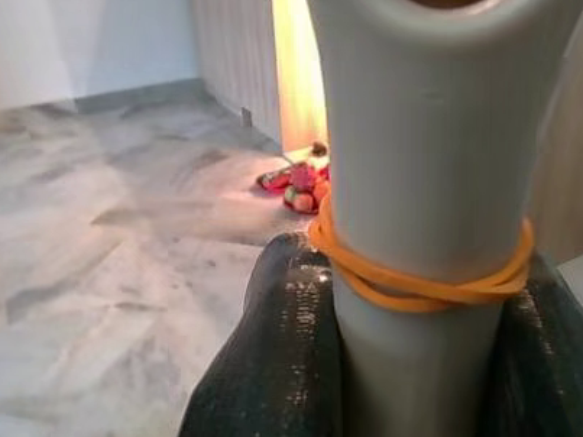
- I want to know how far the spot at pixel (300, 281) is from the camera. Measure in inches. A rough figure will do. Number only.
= 3
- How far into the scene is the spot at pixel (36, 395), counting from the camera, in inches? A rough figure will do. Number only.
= 47
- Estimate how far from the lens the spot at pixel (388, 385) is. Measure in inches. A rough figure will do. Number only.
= 3
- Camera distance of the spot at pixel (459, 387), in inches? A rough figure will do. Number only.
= 3
